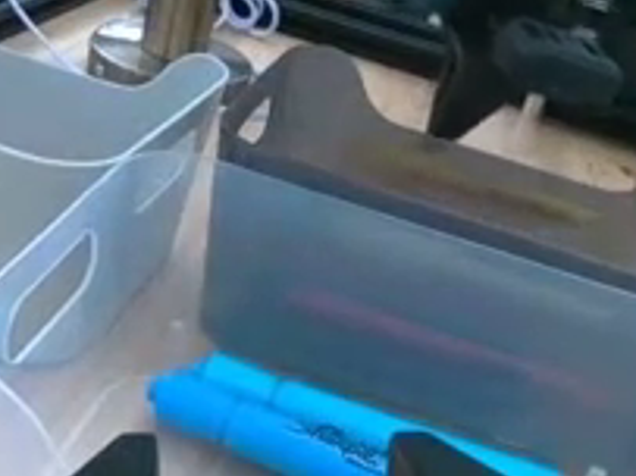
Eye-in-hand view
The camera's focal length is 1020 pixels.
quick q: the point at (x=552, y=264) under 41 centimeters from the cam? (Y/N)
Y
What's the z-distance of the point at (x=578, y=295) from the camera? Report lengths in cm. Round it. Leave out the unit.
32
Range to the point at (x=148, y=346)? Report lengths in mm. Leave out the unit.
358
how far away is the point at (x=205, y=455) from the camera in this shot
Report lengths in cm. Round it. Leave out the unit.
32
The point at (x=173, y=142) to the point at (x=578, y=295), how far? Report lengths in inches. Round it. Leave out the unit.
6
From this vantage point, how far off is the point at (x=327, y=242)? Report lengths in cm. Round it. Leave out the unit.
34
